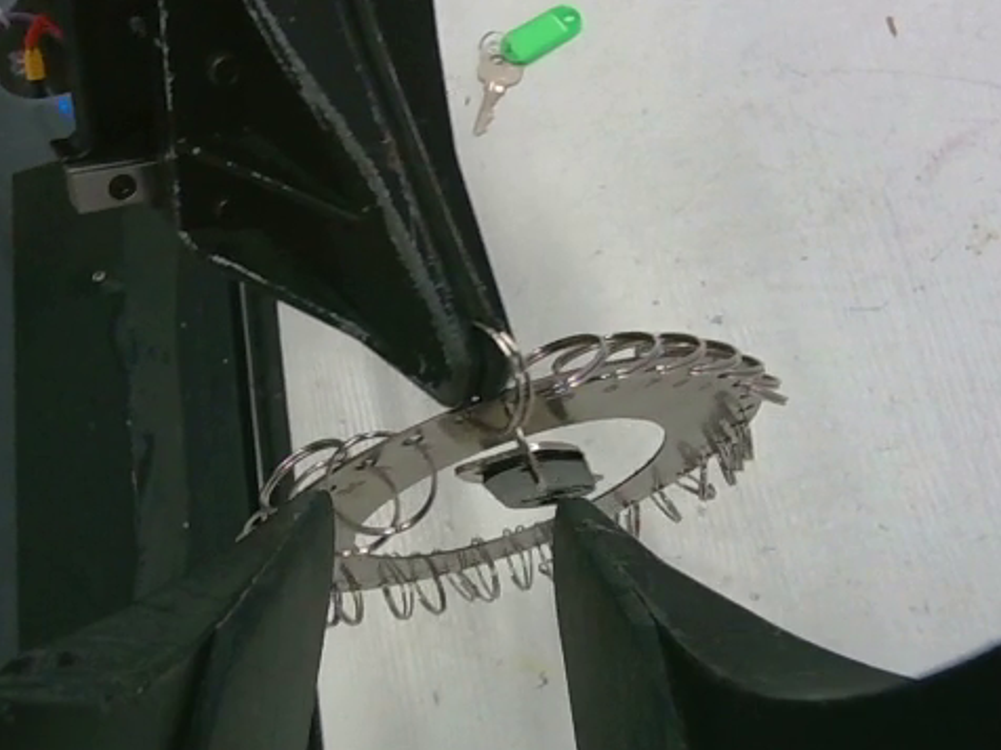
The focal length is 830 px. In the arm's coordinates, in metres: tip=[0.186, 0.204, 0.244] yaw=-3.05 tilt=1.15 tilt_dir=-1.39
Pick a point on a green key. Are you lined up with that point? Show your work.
Green key: pixel (558, 26)
Going straight down, the gripper lands at: (543, 596)
Error right in the image ≈ 0.015 m
Error up in the image ≈ 0.308 m
Image right, in the arm's axes = (cos(yaw), sin(yaw)) = (cos(-3.05), sin(-3.05)) = (-0.996, -0.091)
Image up, in the arm's axes = (-sin(yaw), cos(yaw)) = (0.091, -0.996)
Move = error right × image right + error up × image up = 0.015 × (-0.996, -0.091) + 0.308 × (0.091, -0.996) = (0.013, -0.308) m
Target = tip + move = (0.186, 0.204) + (0.013, -0.308) = (0.199, -0.104) m
Length of the move = √(0.013² + (-0.308)²) = 0.308 m
Lined up (within 0.02 m)? 0.308 ≥ 0.02, so no
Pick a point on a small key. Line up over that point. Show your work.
Small key: pixel (497, 74)
Going straight down, the gripper lands at: (543, 596)
Error right in the image ≈ -0.019 m
Error up in the image ≈ 0.283 m
Image right, in the arm's axes = (cos(yaw), sin(yaw)) = (cos(-3.05), sin(-3.05)) = (-0.996, -0.091)
Image up, in the arm's axes = (-sin(yaw), cos(yaw)) = (0.091, -0.996)
Move = error right × image right + error up × image up = -0.019 × (-0.996, -0.091) + 0.283 × (0.091, -0.996) = (0.045, -0.280) m
Target = tip + move = (0.186, 0.204) + (0.045, -0.280) = (0.231, -0.076) m
Length of the move = √(0.045² + (-0.280)²) = 0.284 m
Lined up before the move (within 0.02 m)? 0.284 ≥ 0.02, so no
